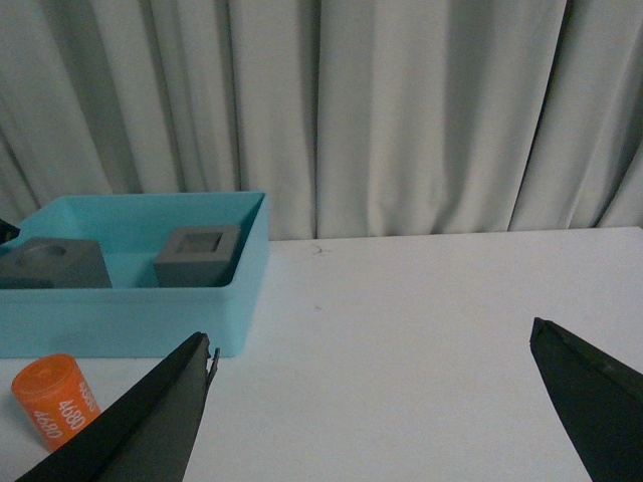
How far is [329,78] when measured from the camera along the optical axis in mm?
520

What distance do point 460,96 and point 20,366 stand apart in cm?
64.3

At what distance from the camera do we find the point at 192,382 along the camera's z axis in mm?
88

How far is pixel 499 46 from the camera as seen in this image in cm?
49.8

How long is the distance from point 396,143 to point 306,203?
16.5 centimetres

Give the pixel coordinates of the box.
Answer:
(132, 302)

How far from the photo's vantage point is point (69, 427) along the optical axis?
338 mm

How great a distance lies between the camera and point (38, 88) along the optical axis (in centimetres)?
51.5

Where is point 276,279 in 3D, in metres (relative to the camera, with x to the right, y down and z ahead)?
(-0.065, 0.049, 0.577)

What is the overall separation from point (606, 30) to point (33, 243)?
75.9cm

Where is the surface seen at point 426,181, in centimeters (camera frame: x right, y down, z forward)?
(16.2, -10.1, 62.3)

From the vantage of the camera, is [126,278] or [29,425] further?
[126,278]

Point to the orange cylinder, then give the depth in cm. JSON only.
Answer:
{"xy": [55, 401], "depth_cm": 32.0}

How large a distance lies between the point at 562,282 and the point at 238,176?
489 millimetres

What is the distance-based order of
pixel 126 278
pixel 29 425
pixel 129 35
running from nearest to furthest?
pixel 29 425 < pixel 129 35 < pixel 126 278

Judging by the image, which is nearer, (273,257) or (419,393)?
(419,393)

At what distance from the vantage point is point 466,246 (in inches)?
25.33

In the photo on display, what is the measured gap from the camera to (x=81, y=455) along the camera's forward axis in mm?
63

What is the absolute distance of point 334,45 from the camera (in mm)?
496
